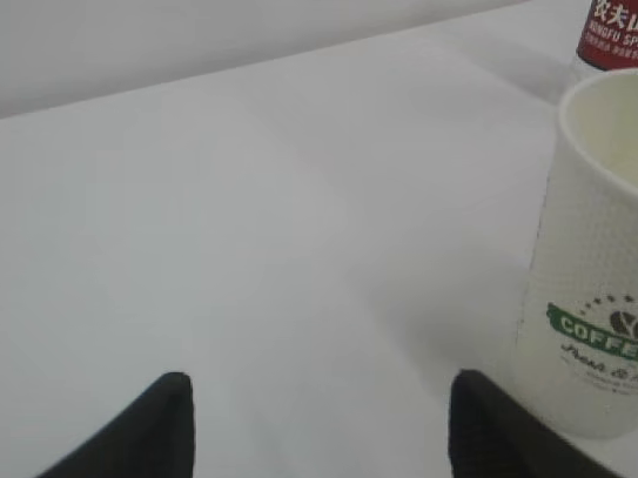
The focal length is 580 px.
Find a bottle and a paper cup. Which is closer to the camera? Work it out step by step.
Bottle: pixel (629, 34), depth ≈ 38.0 cm
Paper cup: pixel (602, 331), depth ≈ 18.4 cm
Comparison: 18.4 < 38.0
Closer: paper cup
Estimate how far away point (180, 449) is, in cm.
10.7
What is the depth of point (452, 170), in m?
0.37
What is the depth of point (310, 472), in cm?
21.5
